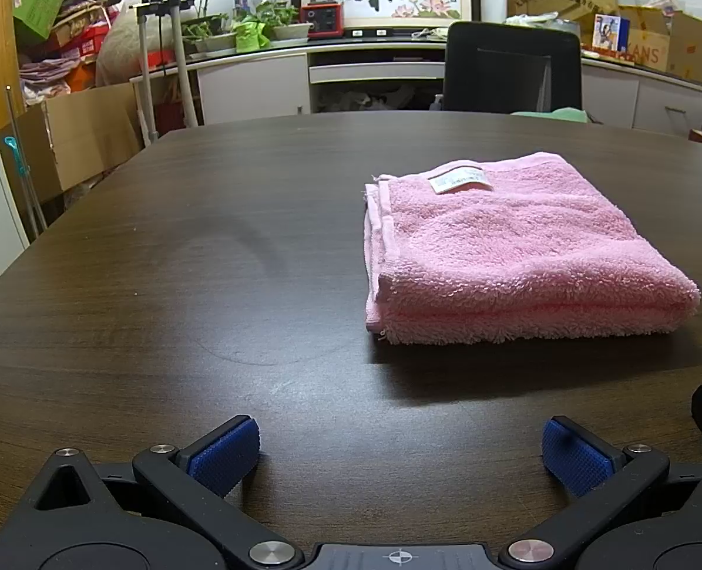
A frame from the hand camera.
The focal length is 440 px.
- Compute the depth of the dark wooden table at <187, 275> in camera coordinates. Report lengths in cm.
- 25.6 cm, roughly.
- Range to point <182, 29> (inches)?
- It's roughly 56.3 in from the lens.
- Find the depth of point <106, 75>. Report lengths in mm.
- I'd say 1527 mm.
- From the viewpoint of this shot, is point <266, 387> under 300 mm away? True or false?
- true
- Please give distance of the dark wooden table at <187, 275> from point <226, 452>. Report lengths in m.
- Somewhere around 0.164 m.
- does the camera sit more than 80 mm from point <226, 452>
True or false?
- true
